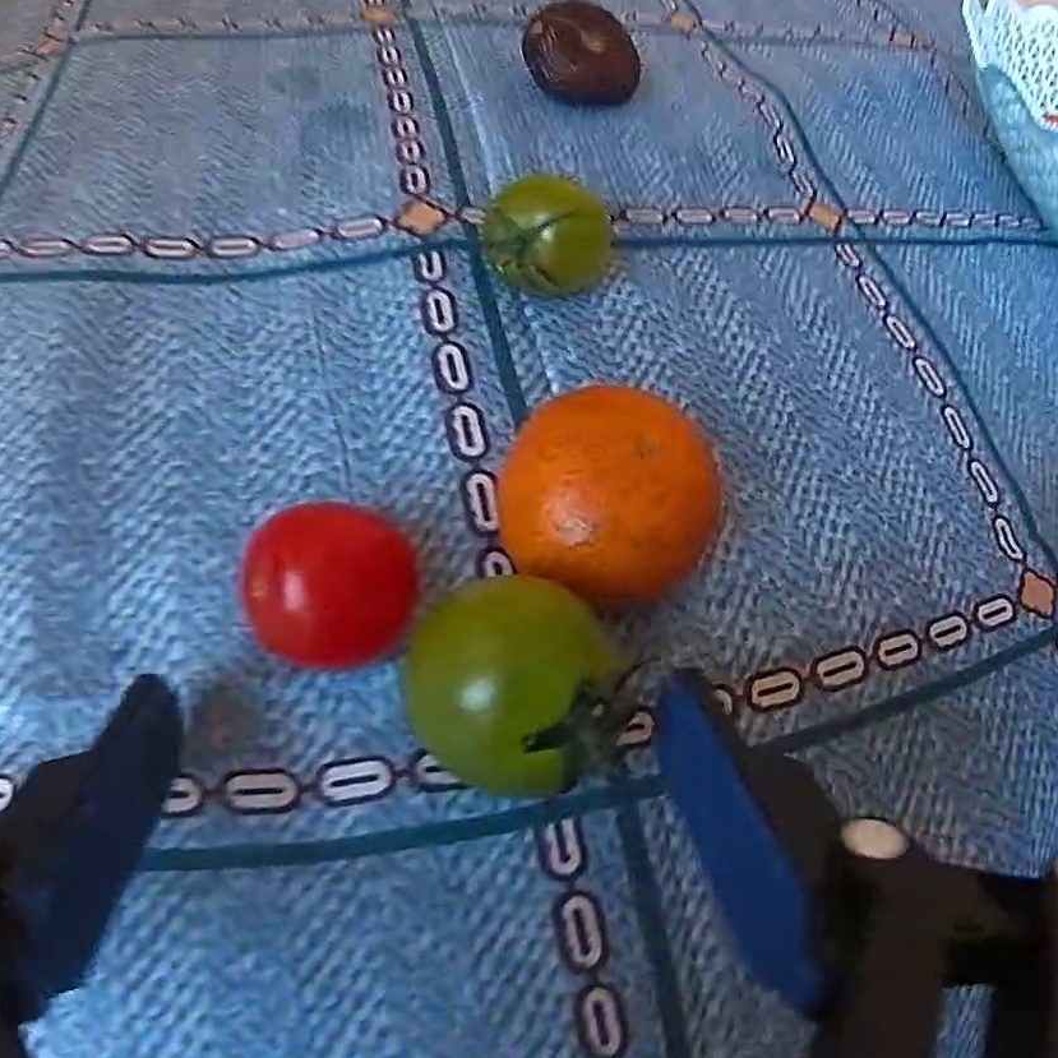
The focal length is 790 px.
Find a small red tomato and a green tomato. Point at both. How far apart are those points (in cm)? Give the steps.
Small red tomato: pixel (331, 580), depth ≈ 12.0 cm
Green tomato: pixel (514, 666), depth ≈ 10.4 cm
Offset across the image ≈ 2.8 cm
Depth offset = 12.0 - 10.4 = 1.6 cm
Total distance = √(offset across the image² + depth offset²) = √(2.8² + 1.6²) = 3.2 cm
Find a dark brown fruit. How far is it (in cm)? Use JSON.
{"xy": [578, 50], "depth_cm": 21.9}
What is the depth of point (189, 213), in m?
0.192
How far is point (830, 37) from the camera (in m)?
0.281
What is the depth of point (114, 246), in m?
0.182
